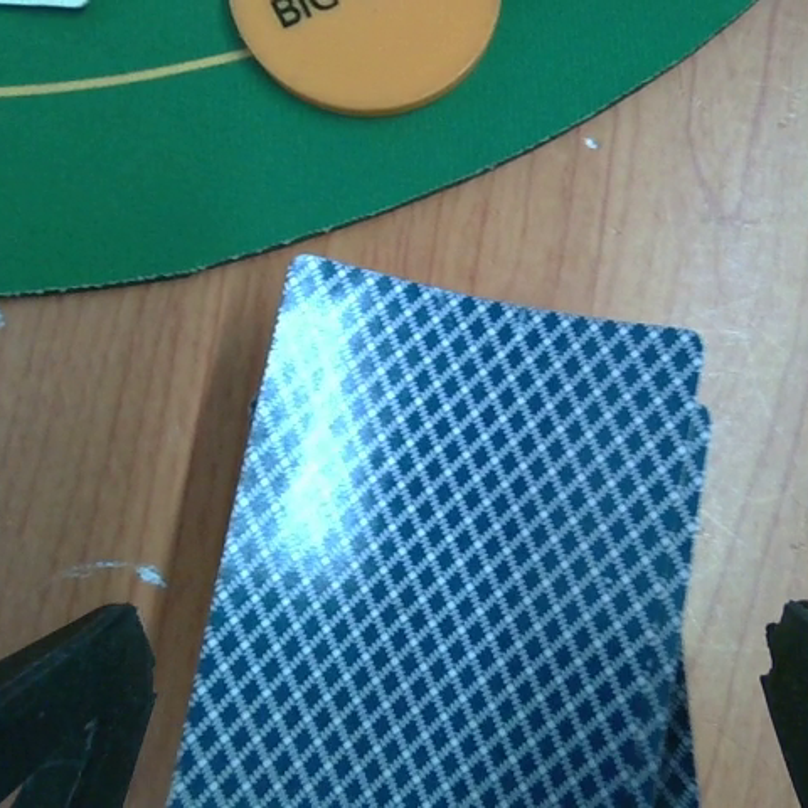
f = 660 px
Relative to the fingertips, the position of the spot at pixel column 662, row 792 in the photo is lower.
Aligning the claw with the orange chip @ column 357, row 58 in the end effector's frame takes 1.8 cm left and 7.9 cm up.
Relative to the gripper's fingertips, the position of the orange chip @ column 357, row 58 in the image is higher.
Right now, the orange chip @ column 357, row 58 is 10.0 cm from the gripper tips.
